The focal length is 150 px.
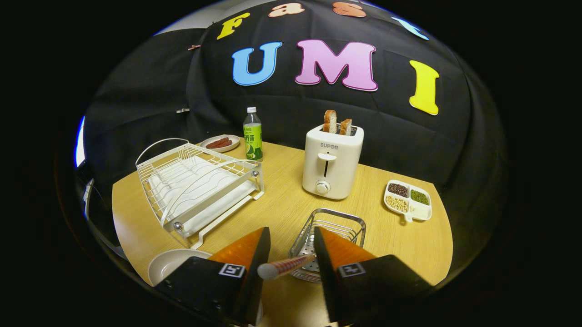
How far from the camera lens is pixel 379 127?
0.52 m

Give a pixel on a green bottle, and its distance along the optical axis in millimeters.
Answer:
(253,136), 437 millimeters

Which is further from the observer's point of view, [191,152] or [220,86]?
[220,86]

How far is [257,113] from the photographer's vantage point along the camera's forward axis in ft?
2.21

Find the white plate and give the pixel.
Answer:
(170, 263)

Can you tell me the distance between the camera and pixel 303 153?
60.8 cm

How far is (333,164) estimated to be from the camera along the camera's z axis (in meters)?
0.29

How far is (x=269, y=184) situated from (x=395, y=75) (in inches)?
26.50

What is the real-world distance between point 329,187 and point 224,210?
23.3cm

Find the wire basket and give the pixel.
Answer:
[338,218]

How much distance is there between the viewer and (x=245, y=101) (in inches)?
26.08

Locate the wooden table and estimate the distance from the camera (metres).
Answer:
(273, 209), 0.303 metres

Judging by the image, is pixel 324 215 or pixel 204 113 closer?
pixel 324 215

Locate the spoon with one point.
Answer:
[286,265]

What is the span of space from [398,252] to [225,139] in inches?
31.19

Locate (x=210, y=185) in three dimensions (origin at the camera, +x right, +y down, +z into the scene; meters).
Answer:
(-0.221, 0.046, 0.345)

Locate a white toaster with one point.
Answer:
[332,163]

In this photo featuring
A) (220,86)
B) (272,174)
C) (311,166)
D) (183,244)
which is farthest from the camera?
(220,86)

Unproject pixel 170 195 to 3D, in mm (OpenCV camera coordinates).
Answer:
(-319, 76, 277)

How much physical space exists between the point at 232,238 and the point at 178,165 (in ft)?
1.32

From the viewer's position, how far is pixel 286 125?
0.65 m

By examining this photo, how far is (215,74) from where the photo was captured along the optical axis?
0.63 meters

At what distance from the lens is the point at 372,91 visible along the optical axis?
445mm
